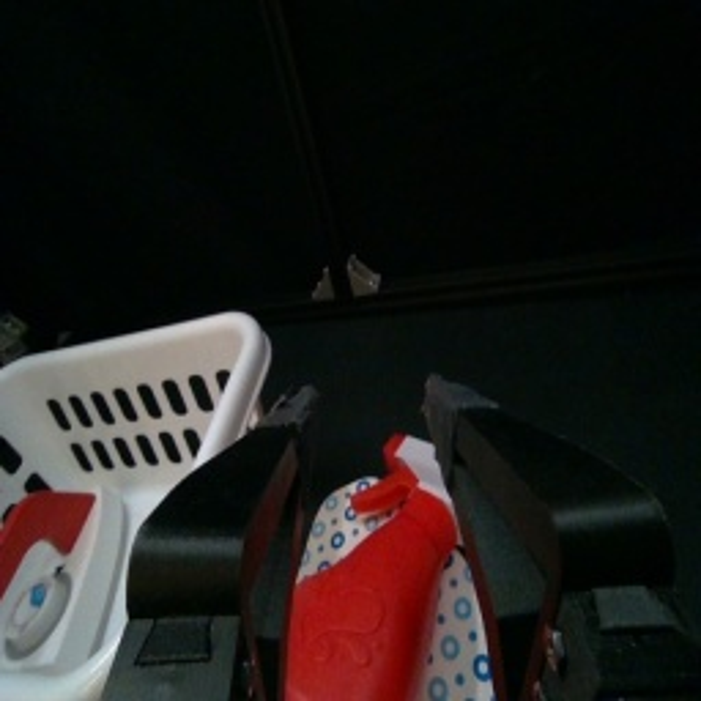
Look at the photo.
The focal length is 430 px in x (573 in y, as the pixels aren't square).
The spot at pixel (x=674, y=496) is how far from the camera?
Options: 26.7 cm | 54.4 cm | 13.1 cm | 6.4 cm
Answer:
26.7 cm
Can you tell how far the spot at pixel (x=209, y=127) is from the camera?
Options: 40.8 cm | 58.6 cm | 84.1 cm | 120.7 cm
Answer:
40.8 cm
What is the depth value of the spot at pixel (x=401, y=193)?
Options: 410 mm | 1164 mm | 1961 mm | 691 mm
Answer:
410 mm
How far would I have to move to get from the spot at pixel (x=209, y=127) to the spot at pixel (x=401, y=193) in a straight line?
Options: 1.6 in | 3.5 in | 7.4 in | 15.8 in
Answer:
7.4 in
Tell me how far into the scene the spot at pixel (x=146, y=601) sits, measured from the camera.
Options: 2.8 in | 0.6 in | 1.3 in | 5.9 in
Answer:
2.8 in
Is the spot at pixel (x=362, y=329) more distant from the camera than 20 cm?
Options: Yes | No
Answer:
Yes
